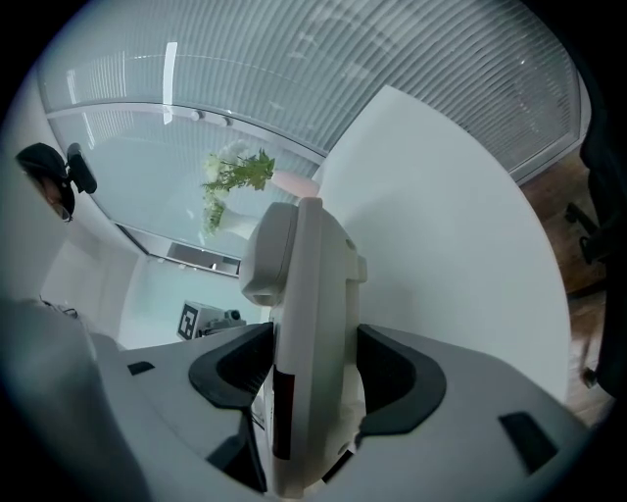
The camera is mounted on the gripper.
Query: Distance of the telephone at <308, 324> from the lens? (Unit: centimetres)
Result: 7.2cm.
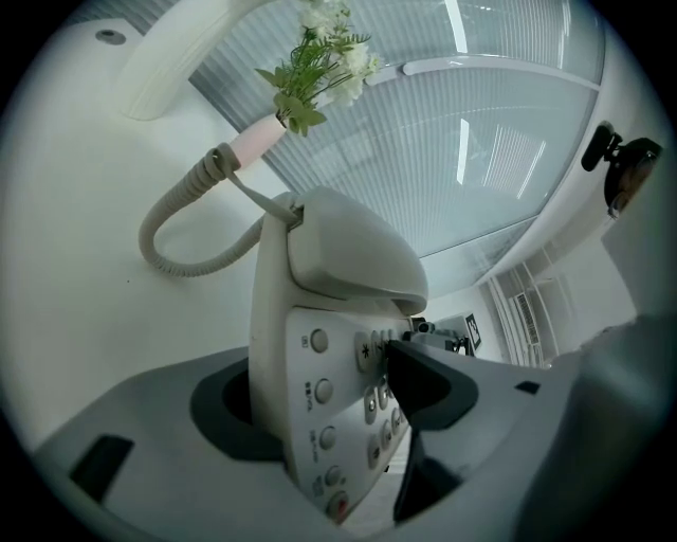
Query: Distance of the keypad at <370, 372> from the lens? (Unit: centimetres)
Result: 7.7cm.
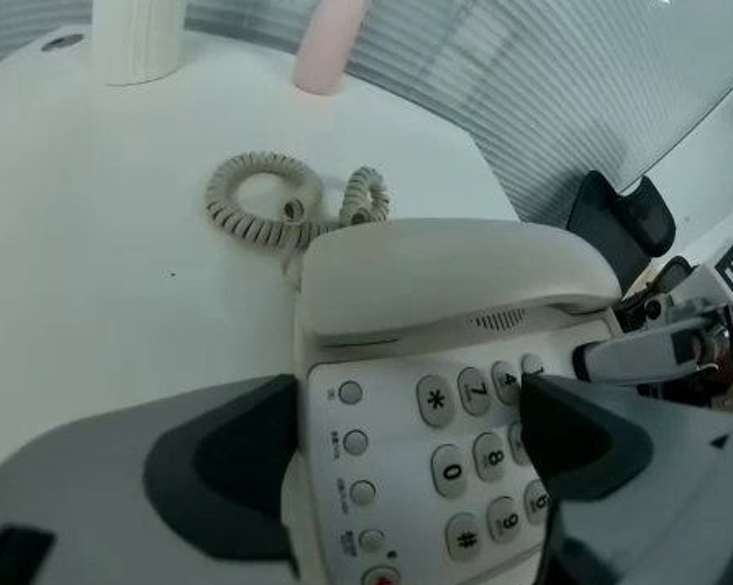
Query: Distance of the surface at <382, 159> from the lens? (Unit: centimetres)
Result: 22.7cm.
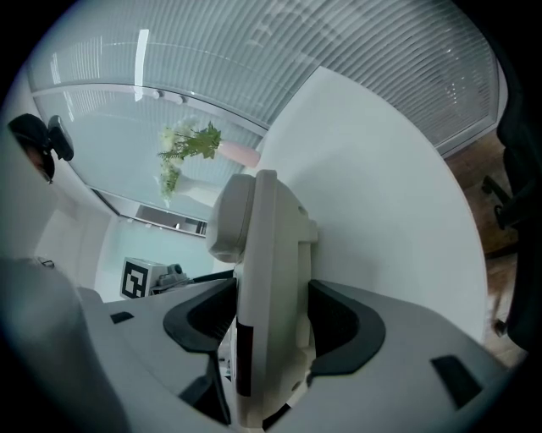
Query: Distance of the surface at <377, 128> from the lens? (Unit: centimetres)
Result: 8.4cm.
